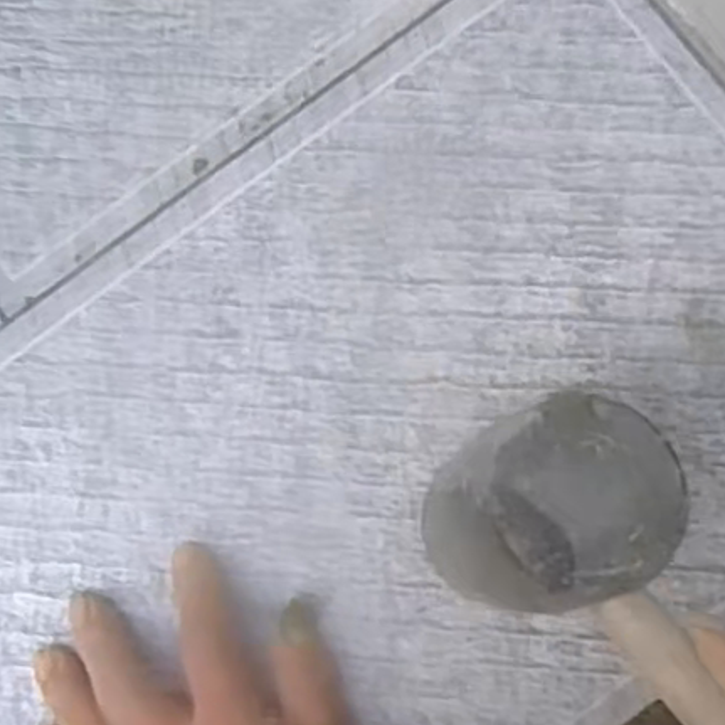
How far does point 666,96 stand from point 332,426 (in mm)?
215

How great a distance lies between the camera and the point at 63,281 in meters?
0.510

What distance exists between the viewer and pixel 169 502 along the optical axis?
500 millimetres

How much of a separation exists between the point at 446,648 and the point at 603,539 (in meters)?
0.151

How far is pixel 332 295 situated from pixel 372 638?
5.99 inches

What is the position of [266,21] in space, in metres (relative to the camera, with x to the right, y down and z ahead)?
(-0.046, -0.162, 0.517)

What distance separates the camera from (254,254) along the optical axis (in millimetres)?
509

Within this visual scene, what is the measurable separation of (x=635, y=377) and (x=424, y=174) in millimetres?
132

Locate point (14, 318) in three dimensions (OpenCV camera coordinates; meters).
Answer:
(-0.161, -0.021, 0.509)

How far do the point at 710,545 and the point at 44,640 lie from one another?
0.296 meters

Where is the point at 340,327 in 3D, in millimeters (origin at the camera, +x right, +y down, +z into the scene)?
(-10, -16, 505)

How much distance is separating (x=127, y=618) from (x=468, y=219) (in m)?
0.234

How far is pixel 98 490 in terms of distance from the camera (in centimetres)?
50.2

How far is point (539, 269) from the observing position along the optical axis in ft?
1.651

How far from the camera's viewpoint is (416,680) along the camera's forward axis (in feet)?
1.598

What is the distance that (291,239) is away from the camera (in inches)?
20.05

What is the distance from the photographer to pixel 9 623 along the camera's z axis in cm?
49.8

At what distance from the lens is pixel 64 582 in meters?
0.497
